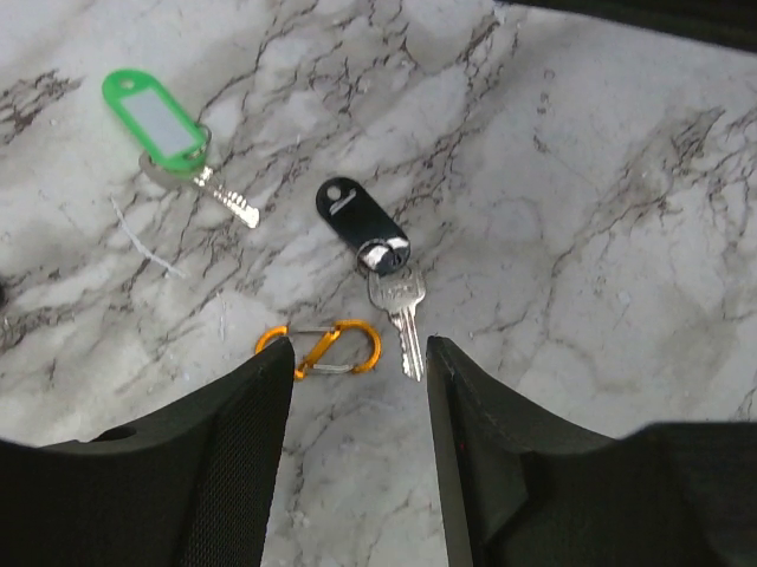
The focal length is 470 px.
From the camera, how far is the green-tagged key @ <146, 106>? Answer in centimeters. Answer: Close to 18.2 cm.
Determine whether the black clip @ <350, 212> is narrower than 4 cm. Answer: yes
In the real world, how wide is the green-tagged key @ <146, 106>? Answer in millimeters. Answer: I'd estimate 22 mm.
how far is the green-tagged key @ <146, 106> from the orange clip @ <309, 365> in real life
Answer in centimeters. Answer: Roughly 12.2 cm in a straight line.
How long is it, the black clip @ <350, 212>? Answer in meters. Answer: It's 0.048 m long.
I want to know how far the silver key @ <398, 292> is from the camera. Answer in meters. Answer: Roughly 0.202 m from the viewpoint.
